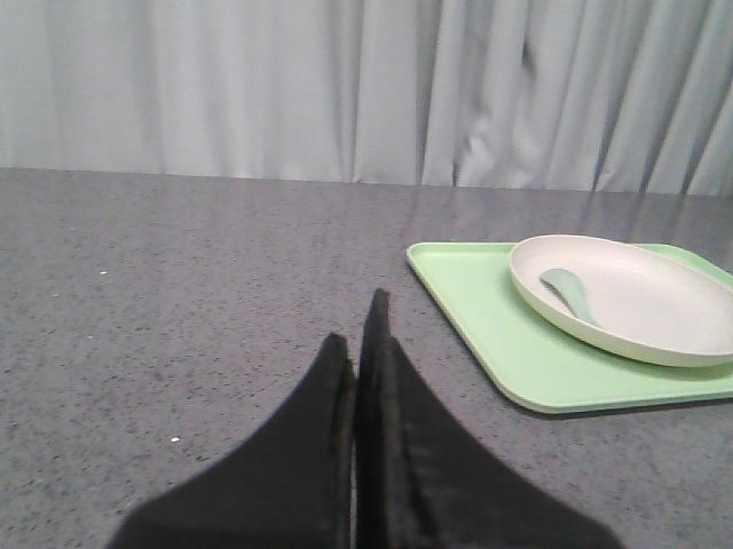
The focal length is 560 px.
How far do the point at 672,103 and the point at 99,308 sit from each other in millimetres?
880

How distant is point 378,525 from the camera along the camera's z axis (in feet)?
0.24

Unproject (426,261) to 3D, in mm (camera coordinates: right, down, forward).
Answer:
(63, 13, 599)

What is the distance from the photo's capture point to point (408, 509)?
0.06m

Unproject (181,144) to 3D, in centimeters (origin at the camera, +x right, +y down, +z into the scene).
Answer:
(-24.4, -13.8, 74.1)

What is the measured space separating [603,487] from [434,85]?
1.913 feet

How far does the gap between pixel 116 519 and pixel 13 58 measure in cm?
57.5

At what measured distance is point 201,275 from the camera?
51.9 centimetres

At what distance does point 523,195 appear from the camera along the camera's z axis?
872mm

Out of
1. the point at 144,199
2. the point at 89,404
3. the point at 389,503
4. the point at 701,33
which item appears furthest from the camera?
the point at 701,33

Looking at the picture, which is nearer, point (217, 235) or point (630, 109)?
point (217, 235)

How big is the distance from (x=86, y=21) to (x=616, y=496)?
2.282 ft

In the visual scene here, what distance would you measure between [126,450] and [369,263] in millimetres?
310

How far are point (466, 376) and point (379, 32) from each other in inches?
19.16

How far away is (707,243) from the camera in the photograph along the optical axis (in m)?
0.78

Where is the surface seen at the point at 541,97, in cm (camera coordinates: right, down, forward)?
(25.9, -22.6, 84.1)

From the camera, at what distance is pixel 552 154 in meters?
0.90

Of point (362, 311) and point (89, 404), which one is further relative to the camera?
point (362, 311)

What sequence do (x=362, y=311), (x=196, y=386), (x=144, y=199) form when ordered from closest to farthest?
(x=196, y=386)
(x=362, y=311)
(x=144, y=199)

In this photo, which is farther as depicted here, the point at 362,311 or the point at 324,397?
the point at 362,311

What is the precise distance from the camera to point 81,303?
1.485ft

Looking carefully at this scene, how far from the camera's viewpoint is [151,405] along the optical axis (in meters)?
0.36

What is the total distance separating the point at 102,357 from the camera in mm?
396
